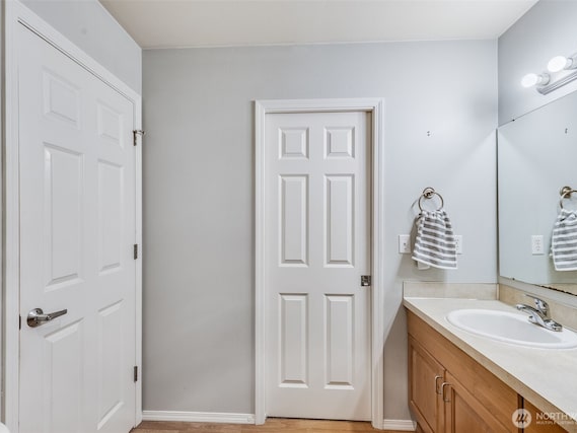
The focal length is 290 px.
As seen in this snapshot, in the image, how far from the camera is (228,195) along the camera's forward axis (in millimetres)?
1835

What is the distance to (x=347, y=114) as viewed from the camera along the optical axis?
1.84 meters

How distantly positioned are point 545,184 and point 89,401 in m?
2.47

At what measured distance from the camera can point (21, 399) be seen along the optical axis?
1020mm

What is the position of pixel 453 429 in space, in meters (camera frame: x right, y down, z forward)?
(0.73, 0.94, 1.31)

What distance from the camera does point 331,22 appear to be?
1639mm

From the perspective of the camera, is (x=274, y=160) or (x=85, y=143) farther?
(x=274, y=160)

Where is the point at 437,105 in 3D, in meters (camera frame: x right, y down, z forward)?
(0.91, -0.68, 1.81)

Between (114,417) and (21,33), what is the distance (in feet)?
5.99

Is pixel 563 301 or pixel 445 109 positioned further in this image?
pixel 445 109

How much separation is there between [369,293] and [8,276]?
67.9 inches

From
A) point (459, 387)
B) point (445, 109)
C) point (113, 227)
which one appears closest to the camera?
point (459, 387)

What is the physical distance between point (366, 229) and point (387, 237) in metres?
0.14

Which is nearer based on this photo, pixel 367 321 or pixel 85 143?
pixel 85 143

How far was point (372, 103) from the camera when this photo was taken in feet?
5.88

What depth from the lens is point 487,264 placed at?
5.91 ft

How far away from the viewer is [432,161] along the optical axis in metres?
1.80

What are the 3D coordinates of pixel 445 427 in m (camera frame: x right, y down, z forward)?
(0.72, 0.97, 1.36)

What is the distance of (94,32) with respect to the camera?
1409mm

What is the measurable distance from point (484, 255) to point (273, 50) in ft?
5.96

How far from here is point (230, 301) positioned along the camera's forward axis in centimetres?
183

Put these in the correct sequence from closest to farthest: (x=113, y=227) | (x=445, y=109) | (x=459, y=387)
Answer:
1. (x=459, y=387)
2. (x=113, y=227)
3. (x=445, y=109)

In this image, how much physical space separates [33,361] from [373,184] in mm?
1812
